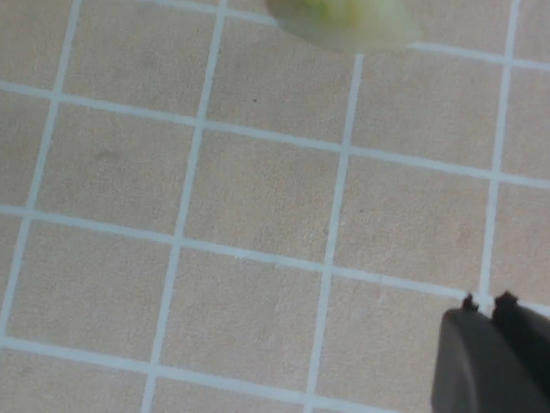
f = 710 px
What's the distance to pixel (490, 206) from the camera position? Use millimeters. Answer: 232 mm.
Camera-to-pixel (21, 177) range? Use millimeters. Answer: 220 mm.
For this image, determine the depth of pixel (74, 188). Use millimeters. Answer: 221 mm.
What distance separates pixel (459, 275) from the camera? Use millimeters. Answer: 227 mm.
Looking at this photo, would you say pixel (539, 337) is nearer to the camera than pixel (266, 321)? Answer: Yes.
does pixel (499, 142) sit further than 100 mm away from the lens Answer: Yes.
